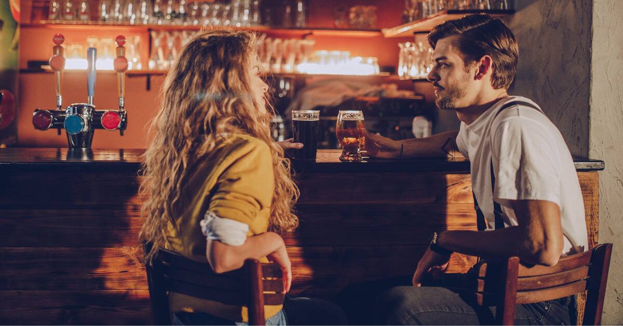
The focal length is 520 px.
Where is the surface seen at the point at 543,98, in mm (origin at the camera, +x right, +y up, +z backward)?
(999, 276, -2252)

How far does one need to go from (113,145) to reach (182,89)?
3.70 metres

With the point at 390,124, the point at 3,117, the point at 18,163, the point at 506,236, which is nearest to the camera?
the point at 506,236

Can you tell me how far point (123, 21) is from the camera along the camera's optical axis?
13.9 ft

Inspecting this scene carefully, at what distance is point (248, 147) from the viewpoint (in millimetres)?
1072

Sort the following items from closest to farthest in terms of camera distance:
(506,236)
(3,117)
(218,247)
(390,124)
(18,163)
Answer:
(218,247) < (506,236) < (18,163) < (3,117) < (390,124)

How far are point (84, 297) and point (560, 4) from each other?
2.09 m

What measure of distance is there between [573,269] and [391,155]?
0.83 meters

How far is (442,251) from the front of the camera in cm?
137

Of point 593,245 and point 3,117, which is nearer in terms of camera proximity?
point 593,245

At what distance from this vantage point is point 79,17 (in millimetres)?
4270

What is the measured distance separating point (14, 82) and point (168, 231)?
408 centimetres

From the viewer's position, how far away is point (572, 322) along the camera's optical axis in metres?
1.32

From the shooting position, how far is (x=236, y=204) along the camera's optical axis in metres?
1.02

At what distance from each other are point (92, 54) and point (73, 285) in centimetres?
95

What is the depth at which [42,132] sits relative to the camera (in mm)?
4641

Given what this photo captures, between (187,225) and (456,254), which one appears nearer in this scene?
(187,225)

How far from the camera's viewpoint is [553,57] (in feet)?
7.11

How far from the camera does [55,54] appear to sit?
2.38 meters

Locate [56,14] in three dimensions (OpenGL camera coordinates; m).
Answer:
(-2.07, 1.21, -4.26)

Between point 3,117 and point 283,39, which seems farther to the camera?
point 283,39

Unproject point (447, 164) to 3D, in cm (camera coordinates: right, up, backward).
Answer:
(46, 0, -175)

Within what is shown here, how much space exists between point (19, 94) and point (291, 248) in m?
3.85
